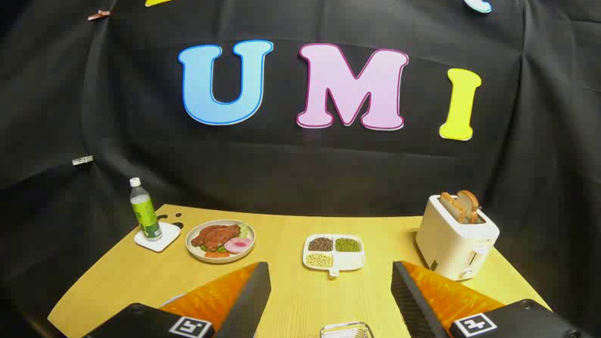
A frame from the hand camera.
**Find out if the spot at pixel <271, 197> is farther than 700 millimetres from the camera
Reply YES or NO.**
YES

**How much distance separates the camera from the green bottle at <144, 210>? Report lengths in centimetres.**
Approximately 61.8 centimetres.

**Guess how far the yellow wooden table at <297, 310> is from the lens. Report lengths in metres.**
Close to 0.421 metres.

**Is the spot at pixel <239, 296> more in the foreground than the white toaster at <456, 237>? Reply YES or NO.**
YES

